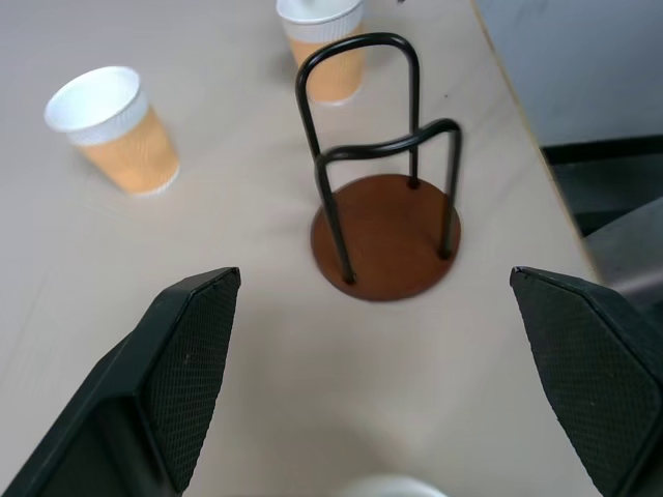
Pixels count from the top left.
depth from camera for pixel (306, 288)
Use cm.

28.0 centimeters

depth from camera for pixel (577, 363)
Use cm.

7.5 centimeters

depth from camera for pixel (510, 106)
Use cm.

34.1 centimeters

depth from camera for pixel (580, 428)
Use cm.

7.4 centimeters

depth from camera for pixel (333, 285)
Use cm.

27.7 centimeters

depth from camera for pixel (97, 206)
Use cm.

35.7 centimeters

